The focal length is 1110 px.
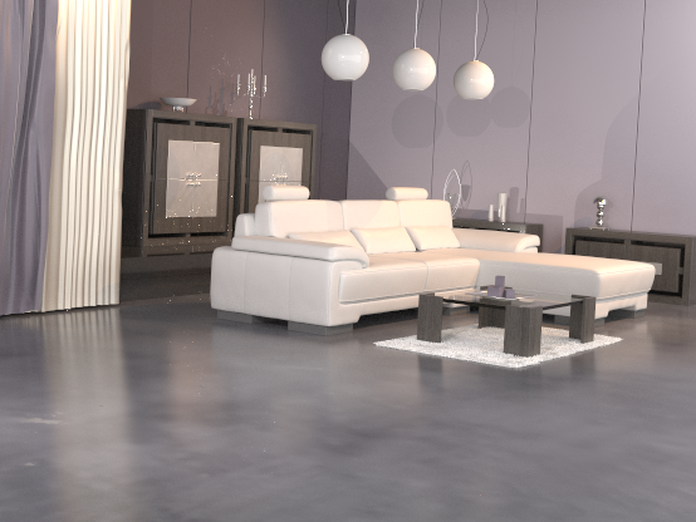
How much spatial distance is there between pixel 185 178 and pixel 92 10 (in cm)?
219

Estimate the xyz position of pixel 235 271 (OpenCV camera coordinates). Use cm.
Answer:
(-70, 7, 691)

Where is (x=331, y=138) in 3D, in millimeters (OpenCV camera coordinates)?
(-173, -1239, 11219)

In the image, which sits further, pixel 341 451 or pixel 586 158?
pixel 586 158

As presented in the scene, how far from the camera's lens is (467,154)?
35.2ft

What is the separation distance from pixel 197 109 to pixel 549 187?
3.27 metres

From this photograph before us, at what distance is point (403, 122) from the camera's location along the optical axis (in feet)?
36.4

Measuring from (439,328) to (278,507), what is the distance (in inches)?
129

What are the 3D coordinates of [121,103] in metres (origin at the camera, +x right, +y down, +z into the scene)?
(-1.50, -1.04, 7.23)

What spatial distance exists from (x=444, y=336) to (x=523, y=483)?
301cm

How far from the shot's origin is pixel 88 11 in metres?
6.92

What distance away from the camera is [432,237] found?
8443 millimetres

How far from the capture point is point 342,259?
6.57 metres

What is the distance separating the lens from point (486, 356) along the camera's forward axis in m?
6.08

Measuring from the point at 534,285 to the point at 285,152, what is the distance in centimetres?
307

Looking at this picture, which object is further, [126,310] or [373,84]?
[373,84]

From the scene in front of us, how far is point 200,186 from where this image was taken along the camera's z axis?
9040mm

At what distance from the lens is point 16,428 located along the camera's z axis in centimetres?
400

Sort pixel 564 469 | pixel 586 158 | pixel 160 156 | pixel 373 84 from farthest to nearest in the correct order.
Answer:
pixel 373 84 > pixel 586 158 > pixel 160 156 > pixel 564 469

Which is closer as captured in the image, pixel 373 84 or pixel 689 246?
pixel 689 246

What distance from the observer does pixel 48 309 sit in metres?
6.87

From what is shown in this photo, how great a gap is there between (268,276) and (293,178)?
3.42 metres

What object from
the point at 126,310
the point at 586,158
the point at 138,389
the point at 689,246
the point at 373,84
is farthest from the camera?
the point at 373,84
